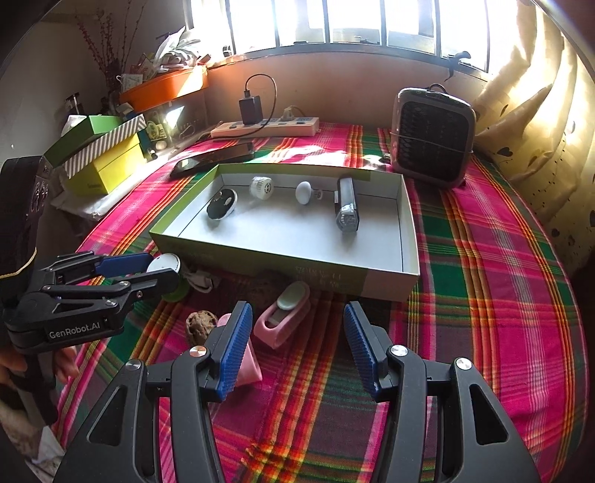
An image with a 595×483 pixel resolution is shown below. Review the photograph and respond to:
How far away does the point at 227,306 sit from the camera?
7.03 inches

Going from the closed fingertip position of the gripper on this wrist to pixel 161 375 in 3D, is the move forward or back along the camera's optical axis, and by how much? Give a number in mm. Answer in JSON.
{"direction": "back", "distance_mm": 64}

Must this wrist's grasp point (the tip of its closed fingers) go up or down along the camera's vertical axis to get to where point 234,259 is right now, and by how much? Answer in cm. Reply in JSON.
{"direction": "up", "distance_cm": 2.8}

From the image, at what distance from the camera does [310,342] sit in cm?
15.3

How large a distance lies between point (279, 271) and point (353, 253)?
74 millimetres

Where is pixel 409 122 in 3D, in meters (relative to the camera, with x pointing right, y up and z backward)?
(0.149, 0.166, -0.240)

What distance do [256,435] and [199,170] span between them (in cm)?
39.0

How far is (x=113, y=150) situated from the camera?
0.36 m

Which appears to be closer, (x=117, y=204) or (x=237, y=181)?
(x=237, y=181)

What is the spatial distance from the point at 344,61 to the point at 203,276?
0.58m

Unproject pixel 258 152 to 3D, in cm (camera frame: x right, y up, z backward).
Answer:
(-7.0, 18.1, -39.7)

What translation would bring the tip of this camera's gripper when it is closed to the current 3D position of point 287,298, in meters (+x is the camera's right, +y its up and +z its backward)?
(-0.007, 0.003, -0.025)

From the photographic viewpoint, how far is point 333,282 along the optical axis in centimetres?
16.4

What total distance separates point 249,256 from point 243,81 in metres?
0.62

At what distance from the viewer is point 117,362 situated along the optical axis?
13.9 centimetres

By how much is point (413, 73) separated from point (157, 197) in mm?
613

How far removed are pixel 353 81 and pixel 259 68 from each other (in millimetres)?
263

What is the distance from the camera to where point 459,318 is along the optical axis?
14.7cm

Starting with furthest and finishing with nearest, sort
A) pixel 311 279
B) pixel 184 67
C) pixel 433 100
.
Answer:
1. pixel 184 67
2. pixel 433 100
3. pixel 311 279

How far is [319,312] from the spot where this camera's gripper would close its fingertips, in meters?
0.04

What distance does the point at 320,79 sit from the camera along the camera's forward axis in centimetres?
47.1

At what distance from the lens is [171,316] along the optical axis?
0.17 metres

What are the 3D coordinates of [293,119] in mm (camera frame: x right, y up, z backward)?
(-5, 299, -467)

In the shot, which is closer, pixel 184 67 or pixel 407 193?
pixel 407 193

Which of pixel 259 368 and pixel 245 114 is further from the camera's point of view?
pixel 245 114

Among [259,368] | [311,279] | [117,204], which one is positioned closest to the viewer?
[259,368]

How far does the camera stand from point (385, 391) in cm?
6.2
